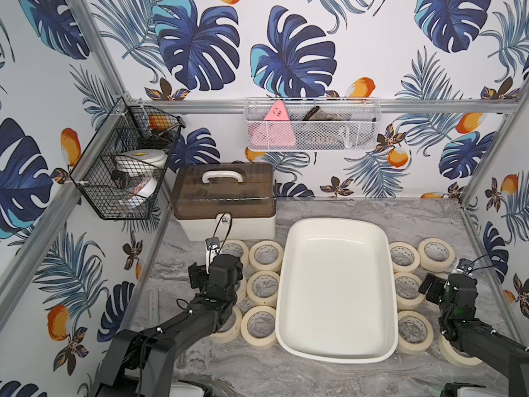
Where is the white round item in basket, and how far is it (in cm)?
(138, 162), 80.4 cm
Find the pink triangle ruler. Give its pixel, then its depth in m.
(276, 132), 0.886 m
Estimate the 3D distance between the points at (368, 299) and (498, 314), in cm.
39.1
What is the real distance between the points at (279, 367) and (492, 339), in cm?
52.0
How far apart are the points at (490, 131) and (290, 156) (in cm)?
67.9
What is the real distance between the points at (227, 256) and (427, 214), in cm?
81.0
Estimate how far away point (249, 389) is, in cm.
80.4
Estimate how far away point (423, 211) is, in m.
1.195
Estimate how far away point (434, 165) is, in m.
1.145
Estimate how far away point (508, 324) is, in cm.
94.0
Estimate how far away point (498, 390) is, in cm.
80.2
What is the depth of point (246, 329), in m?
0.869
